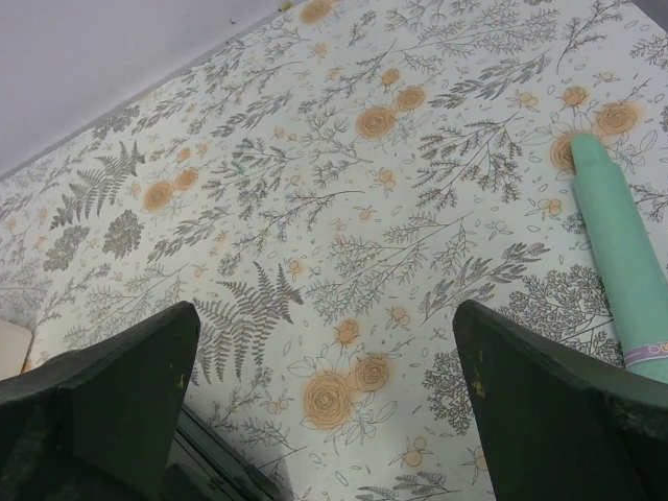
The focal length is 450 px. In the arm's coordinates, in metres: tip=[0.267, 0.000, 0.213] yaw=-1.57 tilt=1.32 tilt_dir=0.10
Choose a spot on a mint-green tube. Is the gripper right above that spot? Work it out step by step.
Mint-green tube: at (628, 251)
Spot straight below the gripper: (435, 392)
Offset right in the picture ≈ 0.138 m
Offset up in the picture ≈ 0.079 m
Picture right, in the arm's axes = (cos(yaw), sin(yaw)) = (cos(-1.57), sin(-1.57)) = (0.001, -1.000)
Picture up, in the arm's axes = (-sin(yaw), cos(yaw)) = (1.000, 0.001)
Move = offset right × picture right + offset up × picture up = 0.138 × (0.001, -1.000) + 0.079 × (1.000, 0.001) = (0.079, -0.138) m
Goal = tip + move = (0.267, 0.000) + (0.079, -0.138) = (0.346, -0.138) m
Distance to move = √(0.079² + (-0.138)²) = 0.159 m
Lined up (within 0.02 m)? 0.159 ≥ 0.02, so no
